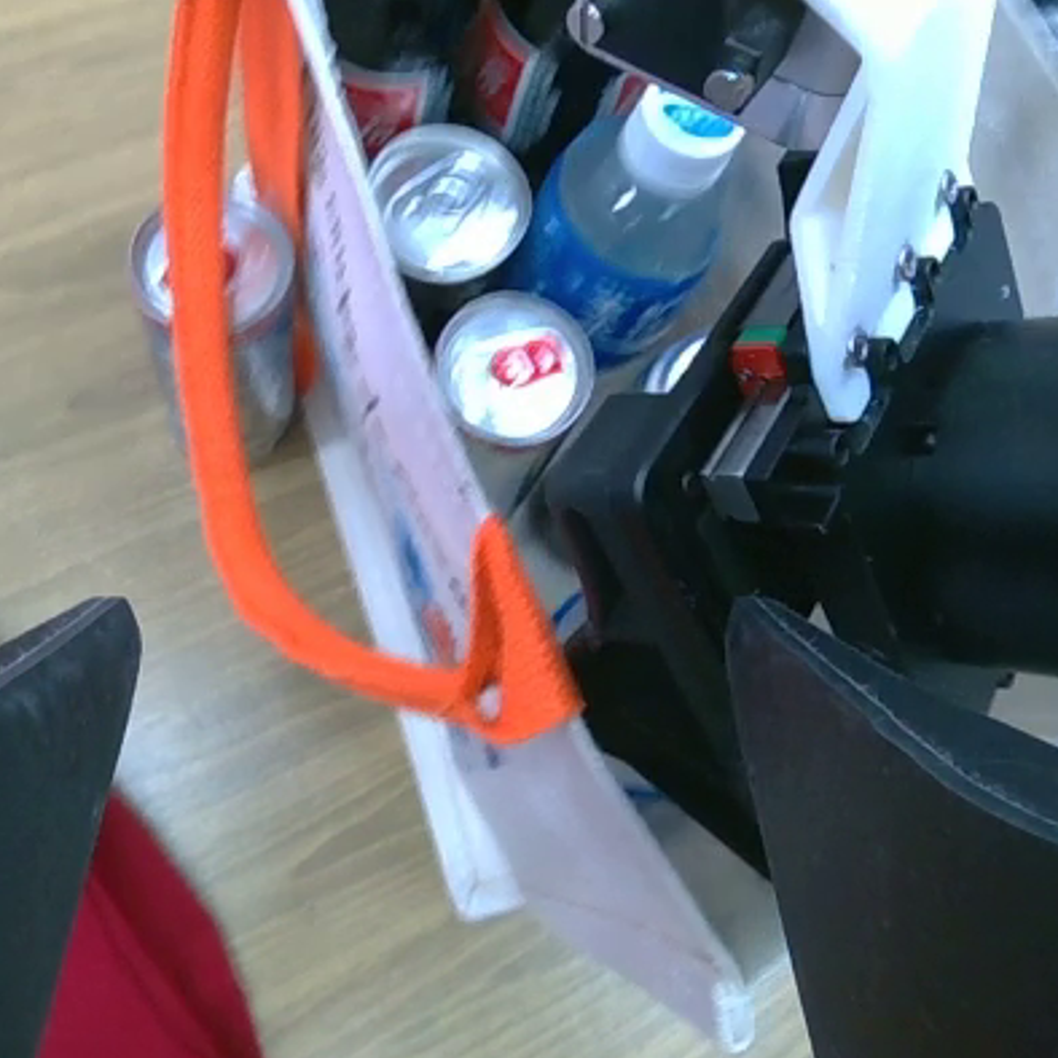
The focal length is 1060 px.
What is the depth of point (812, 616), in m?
0.166
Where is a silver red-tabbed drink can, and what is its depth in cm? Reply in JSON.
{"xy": [514, 366], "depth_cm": 34.0}
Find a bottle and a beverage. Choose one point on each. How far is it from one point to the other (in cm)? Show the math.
Bottle: at (621, 245), depth: about 32.1 cm
Beverage: at (449, 191), depth: about 34.0 cm
Offset across the image: about 5.7 cm
Depth offset = 34.0 - 32.1 = 1.9 cm
Straight-line distance = sqrt(offset across the image^2 + depth offset^2) = sqrt(5.7^2 + 1.9^2) = 6.0 cm
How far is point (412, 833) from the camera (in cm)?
41.9
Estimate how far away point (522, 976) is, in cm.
41.0
